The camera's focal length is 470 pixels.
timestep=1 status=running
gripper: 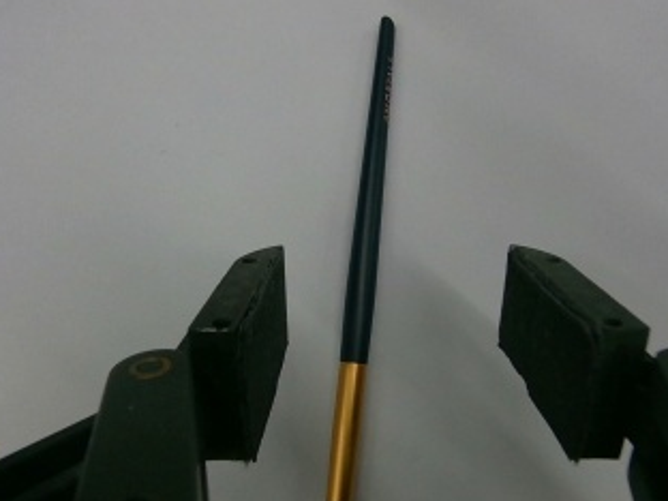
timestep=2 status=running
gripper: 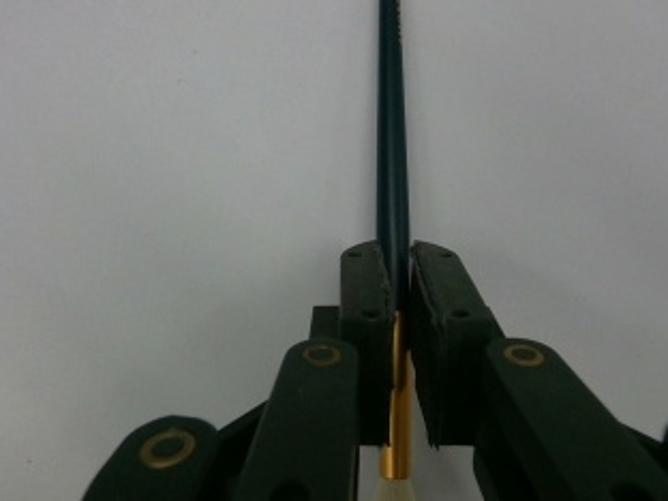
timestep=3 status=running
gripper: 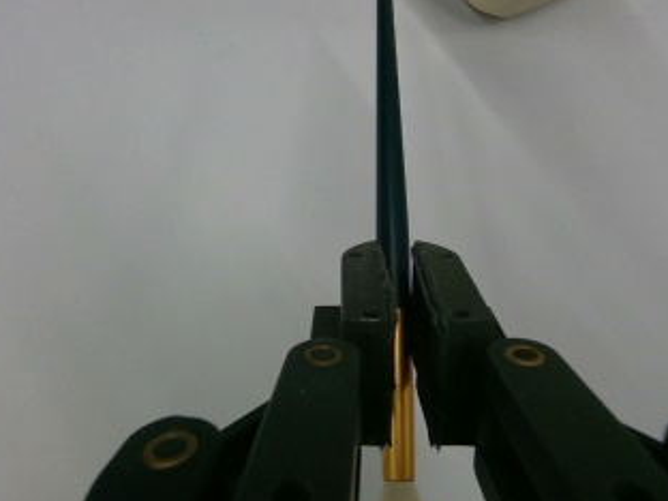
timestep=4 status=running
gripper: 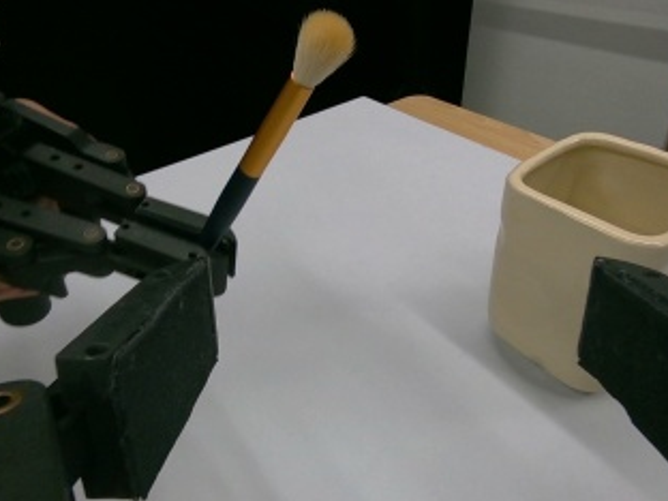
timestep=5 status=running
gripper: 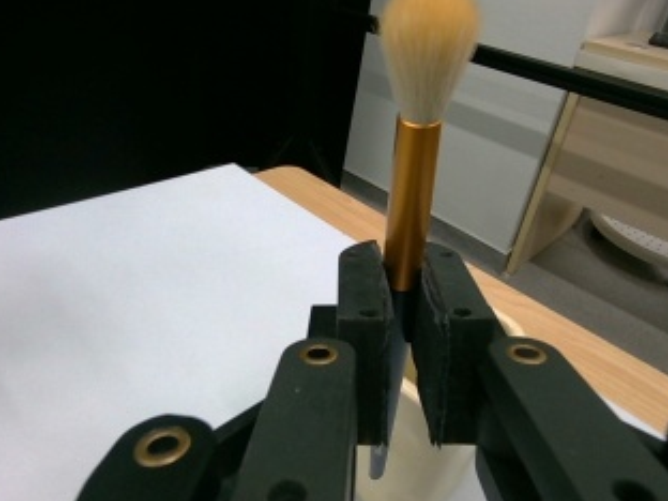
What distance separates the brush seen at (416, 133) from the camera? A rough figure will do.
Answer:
Around 8 centimeters
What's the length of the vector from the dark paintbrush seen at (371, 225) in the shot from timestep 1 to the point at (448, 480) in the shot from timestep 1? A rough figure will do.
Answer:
Around 7 centimeters
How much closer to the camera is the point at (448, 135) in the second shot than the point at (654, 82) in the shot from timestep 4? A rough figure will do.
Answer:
109 centimeters
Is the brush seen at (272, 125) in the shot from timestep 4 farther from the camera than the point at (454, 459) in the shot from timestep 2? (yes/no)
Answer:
Yes
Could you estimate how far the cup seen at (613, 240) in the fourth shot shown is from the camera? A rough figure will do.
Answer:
Around 18 centimeters
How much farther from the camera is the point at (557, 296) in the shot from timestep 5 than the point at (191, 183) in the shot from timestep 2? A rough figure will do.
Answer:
135 centimeters
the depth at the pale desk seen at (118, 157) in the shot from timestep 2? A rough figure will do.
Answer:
Around 12 centimeters
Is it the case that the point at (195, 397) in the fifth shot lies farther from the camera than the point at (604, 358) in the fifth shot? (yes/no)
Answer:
No
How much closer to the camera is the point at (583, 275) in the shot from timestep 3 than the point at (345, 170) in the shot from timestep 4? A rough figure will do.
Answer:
29 centimeters
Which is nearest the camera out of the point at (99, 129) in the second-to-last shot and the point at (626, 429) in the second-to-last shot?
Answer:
The point at (626, 429) in the second-to-last shot
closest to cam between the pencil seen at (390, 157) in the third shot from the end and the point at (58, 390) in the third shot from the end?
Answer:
The pencil seen at (390, 157) in the third shot from the end
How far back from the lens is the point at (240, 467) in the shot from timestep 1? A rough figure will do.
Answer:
Around 12 centimeters
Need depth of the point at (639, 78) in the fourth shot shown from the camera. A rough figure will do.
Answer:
Around 124 centimeters
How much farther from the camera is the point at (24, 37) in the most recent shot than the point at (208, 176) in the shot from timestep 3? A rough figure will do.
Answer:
70 centimeters
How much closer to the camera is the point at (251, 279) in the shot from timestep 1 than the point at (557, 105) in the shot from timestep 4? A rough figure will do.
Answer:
139 centimeters
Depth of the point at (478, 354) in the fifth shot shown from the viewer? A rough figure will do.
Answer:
Around 8 centimeters
